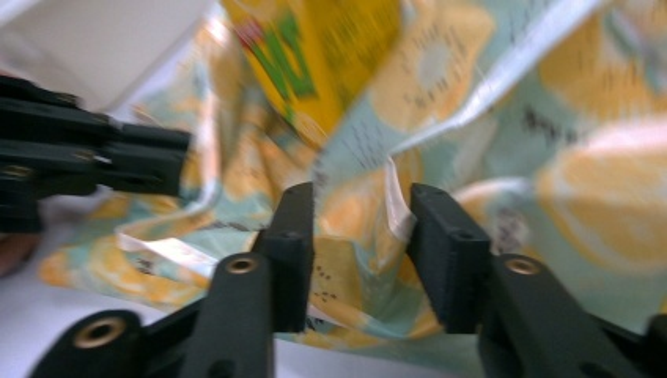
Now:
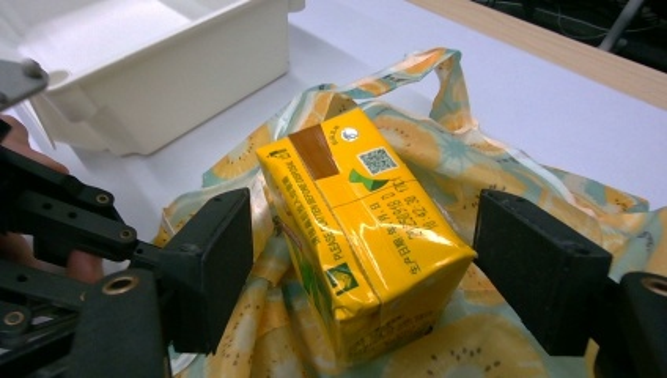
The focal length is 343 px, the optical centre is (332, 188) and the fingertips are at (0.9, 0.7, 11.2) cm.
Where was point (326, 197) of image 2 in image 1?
out of view
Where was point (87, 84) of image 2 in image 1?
[21, 26]
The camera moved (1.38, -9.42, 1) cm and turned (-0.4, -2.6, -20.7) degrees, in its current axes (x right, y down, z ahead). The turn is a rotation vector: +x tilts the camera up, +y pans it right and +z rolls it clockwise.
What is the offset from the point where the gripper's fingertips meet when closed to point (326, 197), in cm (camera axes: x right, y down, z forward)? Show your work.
Match in image 1: out of view, so can't triangulate
Estimated depth ≈ 10.2 cm
Right of the camera = (x − centre x) × depth ÷ focal length = (326 − 332) × 10.2 ÷ 343 = -0.2 cm
Down from the camera = (y − centre y) × depth ÷ focal length = (197 − 188) × 10.2 ÷ 343 = 0.3 cm
Offset = (right, down, depth) − fingertips = (-0.2, 0.3, 10.2) − (0.9, 0.7, 11.2) = (-1.1, -0.4, -1.0) cm
Between the fingers? yes
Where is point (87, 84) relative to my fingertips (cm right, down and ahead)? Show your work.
Match in image 1: (21, 26)
Lens distortion: small
With the camera's turn undone = (21, 26) rotated by (0.4, 2.6, 20.7) degrees = (121, -65)
Shift in y = -65 − 84 = -149 px
Pixels from centre = -65 − 188 = -253 px
Depth = (focal length × move down − pixels from centre × move ahead) ÷ shift = (343 × (-9.42) − (-253) × 1) ÷ (-149) = (-3231.06 − (-253)) ÷ (-149) = -2978.06 ÷ (-149) = 20.0 cm
Right of the camera ≈ -14.5 cm
Down from the camera ≈ -6.2 cm
Offset = (right, down, depth) − fingertips = (-14.5, -6.2, 20.0) − (0.9, 0.7, 11.2) = (-15.4, -6.9, 8.8) cm
Between the fingers? no
